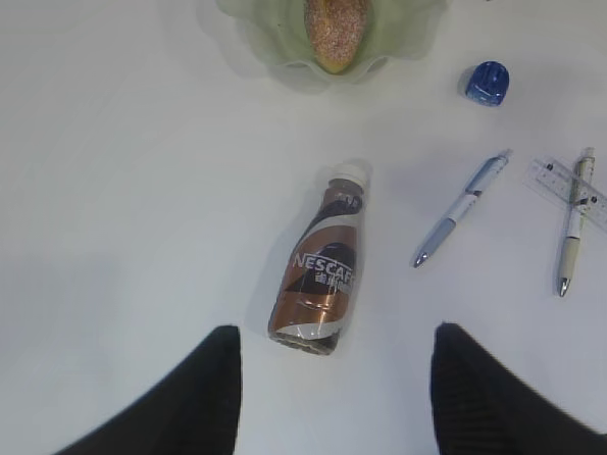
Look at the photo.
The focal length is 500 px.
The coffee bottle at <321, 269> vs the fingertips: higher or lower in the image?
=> Higher.
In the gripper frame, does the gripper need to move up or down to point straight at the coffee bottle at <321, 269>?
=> Down.
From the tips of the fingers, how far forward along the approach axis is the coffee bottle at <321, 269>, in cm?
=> Approx. 25.6 centimetres.
